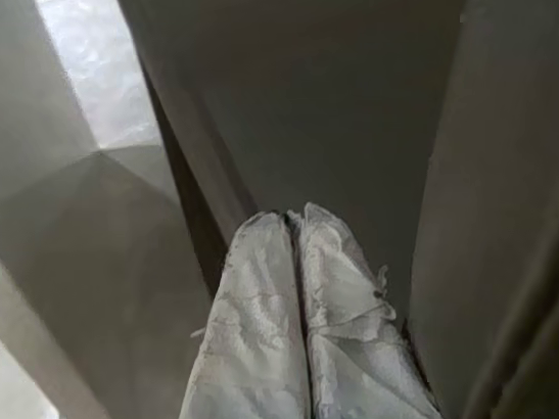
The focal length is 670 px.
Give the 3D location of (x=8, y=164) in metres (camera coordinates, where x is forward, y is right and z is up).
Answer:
(0.603, -0.251, 0.042)

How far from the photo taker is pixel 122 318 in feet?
3.061

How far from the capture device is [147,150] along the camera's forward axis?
1.208 m

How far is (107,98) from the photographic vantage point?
4.391 feet

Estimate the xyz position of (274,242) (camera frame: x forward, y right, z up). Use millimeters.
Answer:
(121, -1, -6)

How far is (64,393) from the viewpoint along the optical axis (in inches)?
25.02

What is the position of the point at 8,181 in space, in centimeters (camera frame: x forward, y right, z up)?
(58.4, -24.3, 2.5)

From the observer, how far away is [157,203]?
110.9 centimetres

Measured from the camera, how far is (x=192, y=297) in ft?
3.166

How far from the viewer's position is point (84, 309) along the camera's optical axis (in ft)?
2.374

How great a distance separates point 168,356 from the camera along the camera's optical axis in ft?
2.948

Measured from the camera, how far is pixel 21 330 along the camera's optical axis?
1.817 feet
